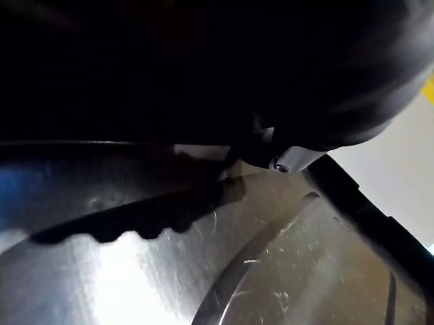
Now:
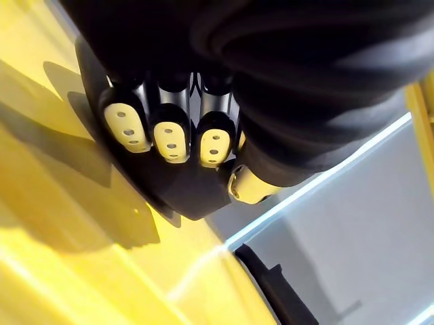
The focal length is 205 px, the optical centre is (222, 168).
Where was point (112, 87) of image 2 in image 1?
moved
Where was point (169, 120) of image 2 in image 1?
moved
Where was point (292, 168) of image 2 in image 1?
on the gripper
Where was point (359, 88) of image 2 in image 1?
on the gripper
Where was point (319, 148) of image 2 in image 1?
on the gripper
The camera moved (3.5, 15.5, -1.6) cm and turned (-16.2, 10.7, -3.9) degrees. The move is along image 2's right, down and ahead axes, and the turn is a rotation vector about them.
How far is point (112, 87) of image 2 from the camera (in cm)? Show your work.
Match in image 1: it moved, so can't triangulate
Estimated depth ≈ 8.9 cm
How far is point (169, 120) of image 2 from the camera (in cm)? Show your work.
Match in image 1: it moved, so can't triangulate
Estimated depth ≈ 9.7 cm
